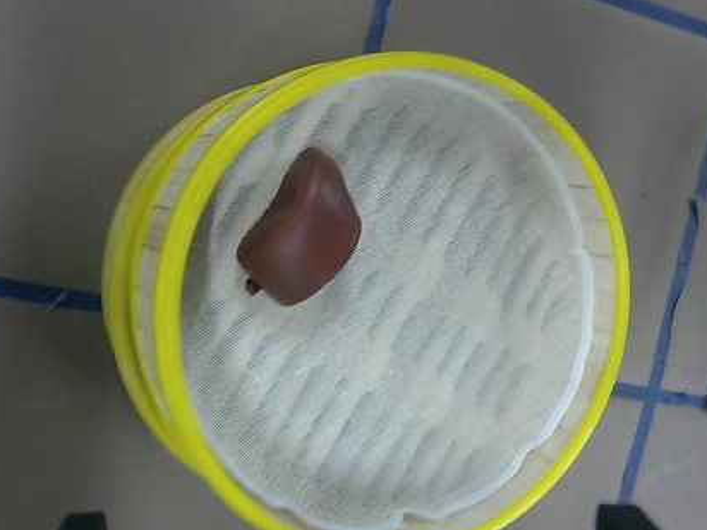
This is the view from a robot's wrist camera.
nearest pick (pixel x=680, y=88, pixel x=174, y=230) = pixel x=174, y=230
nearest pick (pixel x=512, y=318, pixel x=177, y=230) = pixel x=177, y=230
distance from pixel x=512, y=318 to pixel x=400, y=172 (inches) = 3.7
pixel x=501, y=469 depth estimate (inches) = 15.5
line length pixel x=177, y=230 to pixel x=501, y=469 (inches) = 7.9
